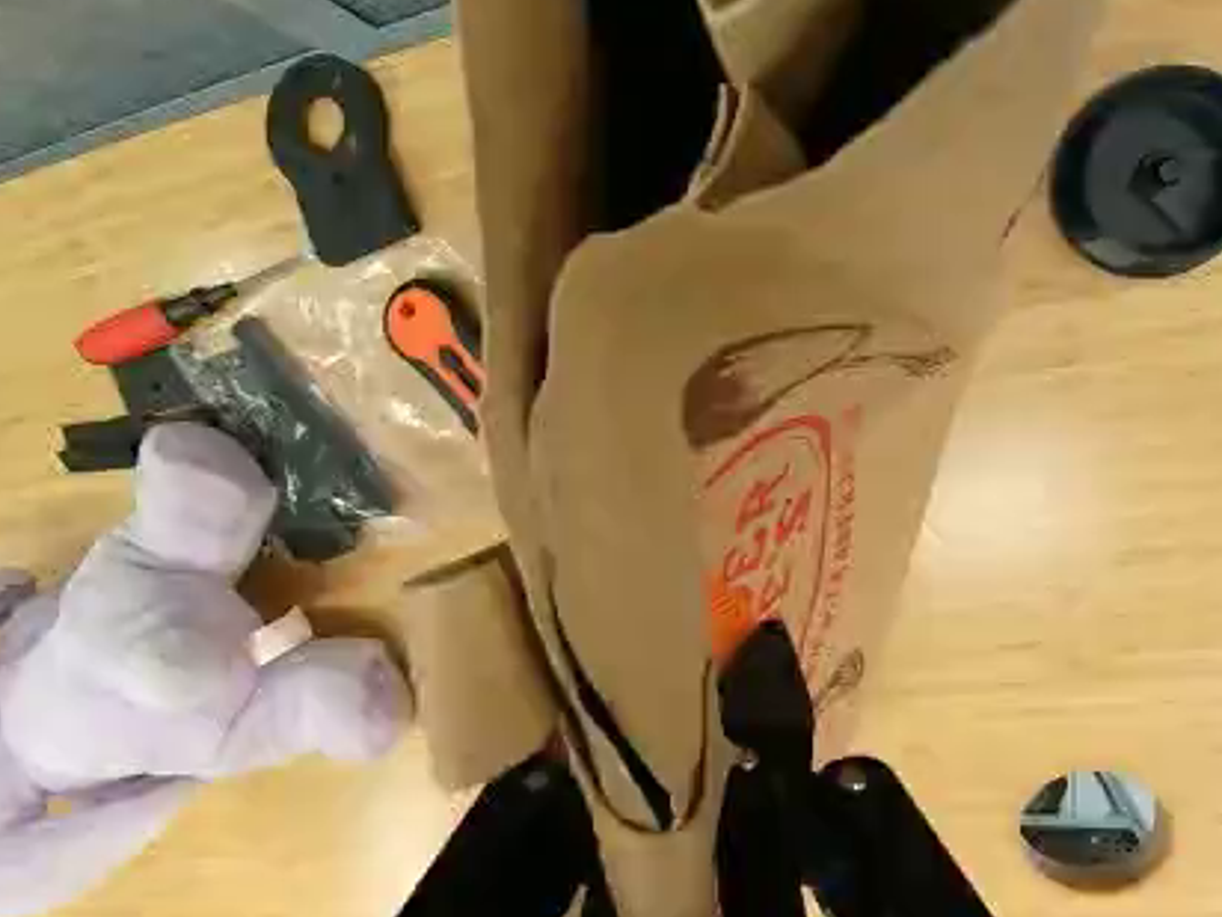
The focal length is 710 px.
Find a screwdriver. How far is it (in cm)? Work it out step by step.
Location: (140, 330)
Endpoints: (81, 353), (291, 269)
Size in the image = sqrt((291 - 81)^2 + (353 - 269)^2) = 226 px
True size ≈ 14.3 cm
Distance from the camera = focal length * true size / size in the image = 710 * 14.3 / 226 = 44.9 cm
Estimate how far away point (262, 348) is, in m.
0.430
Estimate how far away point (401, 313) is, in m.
0.392
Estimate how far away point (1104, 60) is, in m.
0.319
